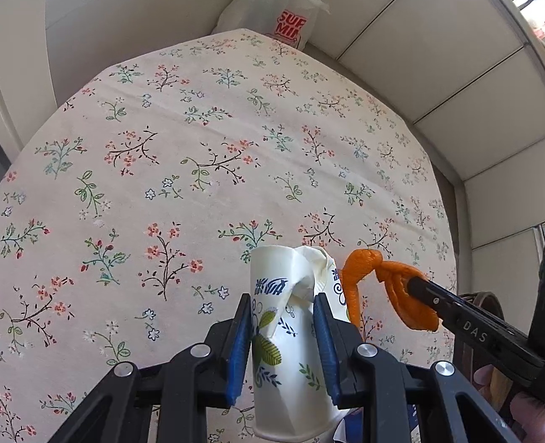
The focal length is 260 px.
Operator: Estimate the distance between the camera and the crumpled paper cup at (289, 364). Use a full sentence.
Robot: Measured from the camera, the crumpled paper cup at (289, 364) is 9.1 centimeters away.
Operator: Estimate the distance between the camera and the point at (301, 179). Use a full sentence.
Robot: Measured from the camera, the point at (301, 179) is 27.5 centimeters away.
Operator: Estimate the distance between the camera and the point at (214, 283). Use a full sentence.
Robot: Measured from the camera, the point at (214, 283) is 19.7 centimeters away.
